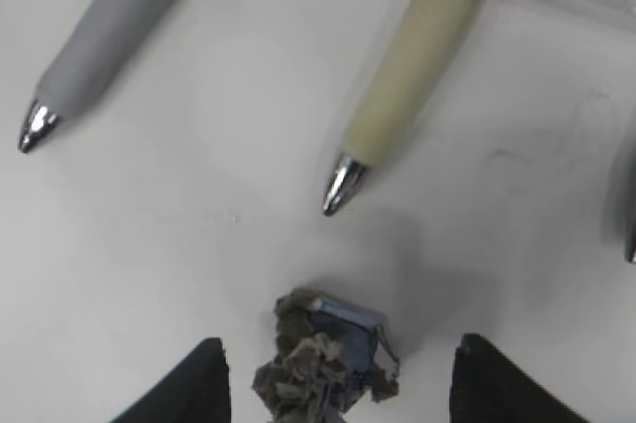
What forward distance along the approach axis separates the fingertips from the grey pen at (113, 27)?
about 0.023 m

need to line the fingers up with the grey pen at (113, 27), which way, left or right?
left

